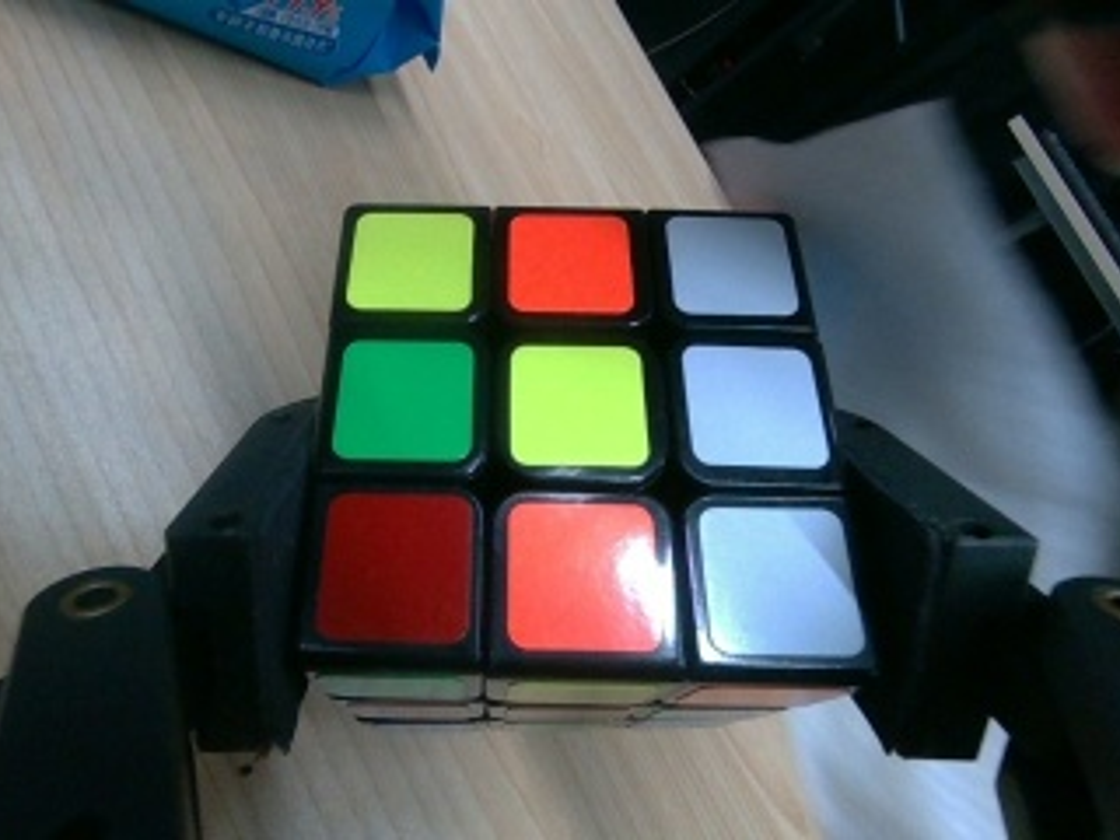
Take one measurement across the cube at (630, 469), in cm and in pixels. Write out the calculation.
Real size: about 4.8 cm
Endpoints: (316, 469), (838, 469)
Size in the image = 838 - 316 = 522 px
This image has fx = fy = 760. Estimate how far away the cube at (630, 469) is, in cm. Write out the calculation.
Distance from the camera = focal length * real size / size in the image = 760 * 4.8 / 522 = 7.0 cm
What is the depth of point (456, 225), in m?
0.083
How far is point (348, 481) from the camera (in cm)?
7.0
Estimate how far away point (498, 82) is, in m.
0.321
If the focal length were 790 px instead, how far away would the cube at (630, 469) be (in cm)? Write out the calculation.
Distance from the camera = focal length * real size / size in the image = 790 * 4.8 / 522 = 7.3 cm
